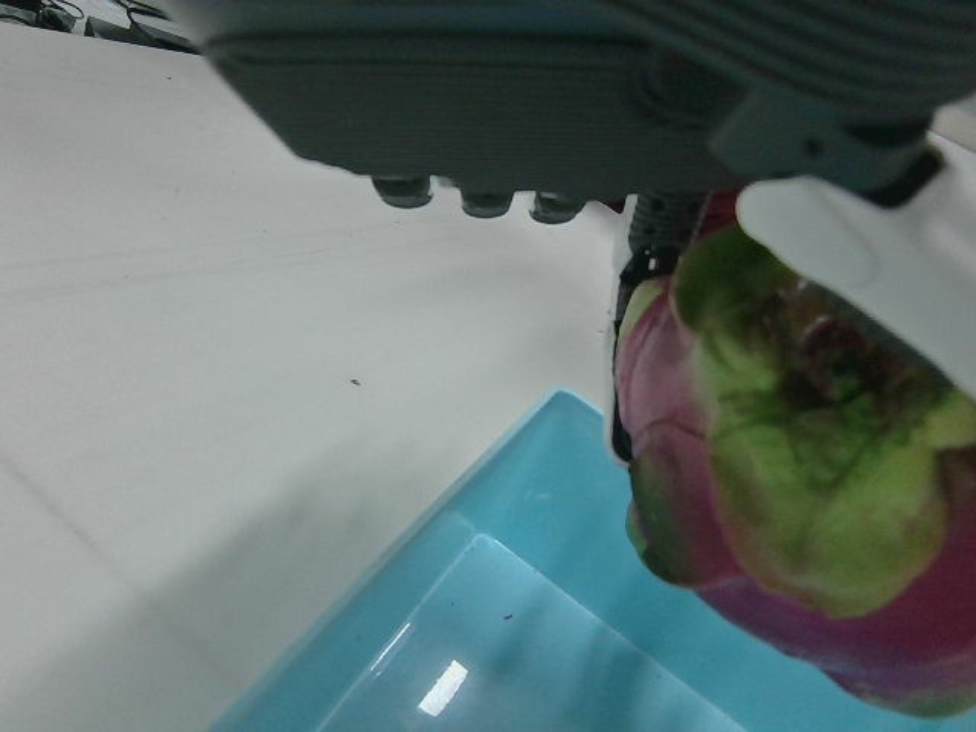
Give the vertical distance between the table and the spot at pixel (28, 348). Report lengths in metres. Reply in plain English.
It's 0.000 meters up.
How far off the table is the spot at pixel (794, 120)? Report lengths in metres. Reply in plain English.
It's 0.260 meters up.
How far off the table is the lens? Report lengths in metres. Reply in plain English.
The camera is at 0.258 meters.
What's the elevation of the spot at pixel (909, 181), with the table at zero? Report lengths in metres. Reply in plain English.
Its height is 0.261 meters.
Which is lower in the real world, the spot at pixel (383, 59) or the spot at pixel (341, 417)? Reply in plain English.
The spot at pixel (341, 417) is lower.
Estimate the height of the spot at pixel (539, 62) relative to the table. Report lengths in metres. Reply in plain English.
It's 0.252 meters up.
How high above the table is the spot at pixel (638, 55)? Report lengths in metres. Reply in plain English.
Its height is 0.258 meters.
